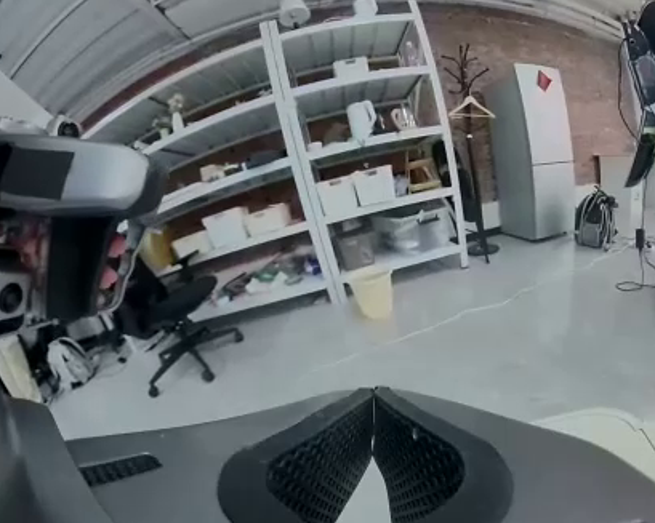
In camera coordinates, the spot at (425,74) has a depth of 130 centimeters.
Between the spot at (519,125) and the spot at (426,386), the one closer to the camera is the spot at (426,386).
Checking the spot at (274,106) against the spot at (279,131), the one with less depth is the spot at (274,106).
From where the picture was taken, the spot at (173,189) is about 215 centimeters away.
The estimated distance from the spot at (425,74) to the spot at (519,125) is 91 centimeters.
